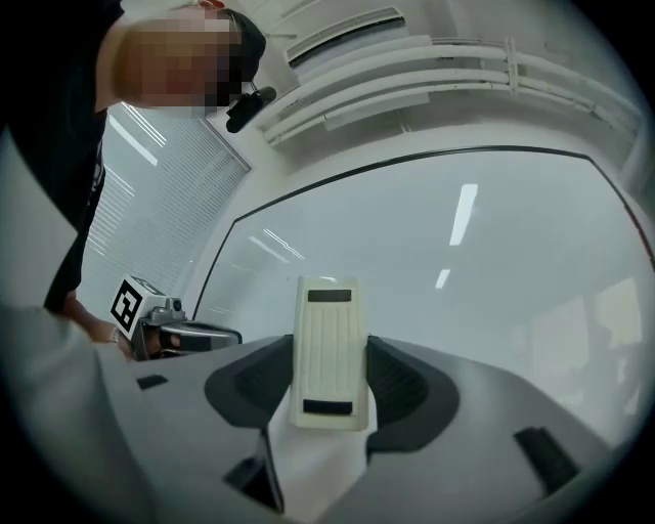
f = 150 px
(1) Give the depth of the cream eraser near 329,350 relative to the camera. Answer in inches.
Solution: About 3.7 inches
(2) State how much farther from the camera point 407,210 is than the board near 460,266. Answer in inches.
Solution: About 2.9 inches
(3) From the camera, how far is point 304,390 (inches)?
Solution: About 3.2 inches
(4) Need depth of point 328,144 from the camera. Answer in inches.
Solution: About 56.0 inches
(5) i need the depth for point 219,178
Answer in inches.
Solution: About 32.9 inches
(6) When you look at this photo, can you tell me which of the two, point 420,153 or point 320,155, is positioned farther away from the camera that took it?
Solution: Point 320,155
(7) How far away does point 301,177 sit from the point where this was shot (inches)?
Solution: About 47.4 inches
